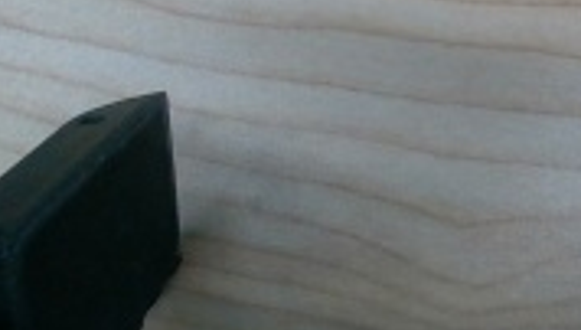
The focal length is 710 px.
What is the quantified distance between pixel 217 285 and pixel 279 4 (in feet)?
0.156

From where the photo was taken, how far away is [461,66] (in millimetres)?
111

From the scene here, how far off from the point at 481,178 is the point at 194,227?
0.140ft

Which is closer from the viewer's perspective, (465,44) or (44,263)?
(44,263)

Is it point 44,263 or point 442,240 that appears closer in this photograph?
point 44,263

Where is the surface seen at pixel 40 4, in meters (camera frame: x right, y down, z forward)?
(-0.042, -0.028, 0.126)

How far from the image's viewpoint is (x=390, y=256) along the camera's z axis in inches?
3.98

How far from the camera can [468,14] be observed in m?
0.114

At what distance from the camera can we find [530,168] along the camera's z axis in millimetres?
103

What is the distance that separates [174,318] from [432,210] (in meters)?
0.039

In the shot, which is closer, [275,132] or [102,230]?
[102,230]

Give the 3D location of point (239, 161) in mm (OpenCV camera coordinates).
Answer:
(-7, -1, 110)

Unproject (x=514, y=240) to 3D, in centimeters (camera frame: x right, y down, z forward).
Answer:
(3.2, 1.1, 9.9)

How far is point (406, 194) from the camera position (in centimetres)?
10.4

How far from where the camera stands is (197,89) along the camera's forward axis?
0.116 m

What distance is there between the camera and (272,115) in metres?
0.112

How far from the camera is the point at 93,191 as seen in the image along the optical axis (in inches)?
2.89

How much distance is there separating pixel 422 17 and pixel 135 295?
6.3 centimetres

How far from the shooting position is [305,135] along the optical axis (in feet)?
0.361

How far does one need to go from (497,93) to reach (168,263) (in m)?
0.055
